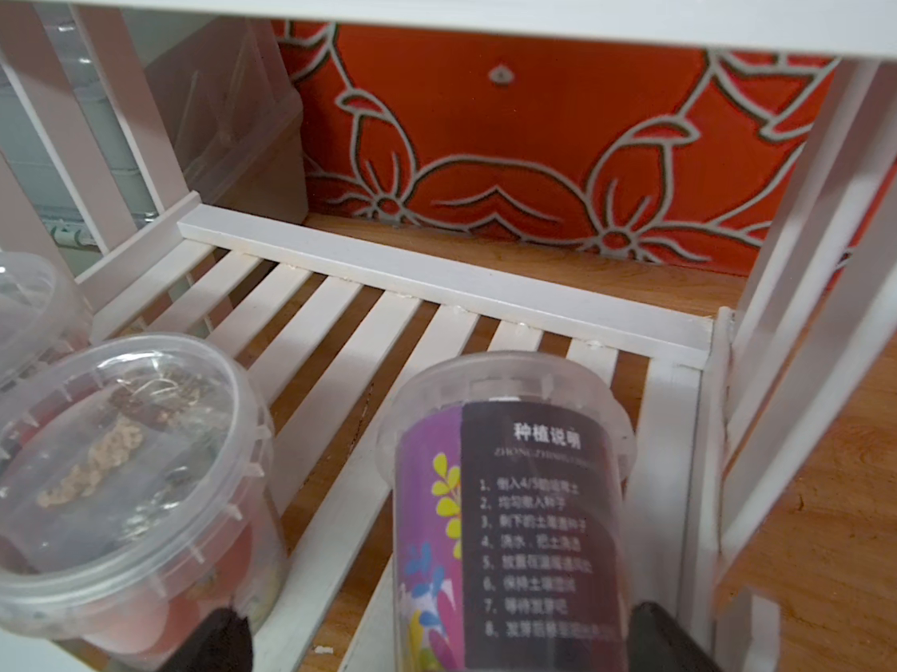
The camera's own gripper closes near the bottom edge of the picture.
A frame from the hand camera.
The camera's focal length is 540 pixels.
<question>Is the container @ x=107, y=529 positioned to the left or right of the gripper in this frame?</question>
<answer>Left.</answer>
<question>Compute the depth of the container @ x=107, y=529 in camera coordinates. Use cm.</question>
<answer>11.5 cm.</answer>
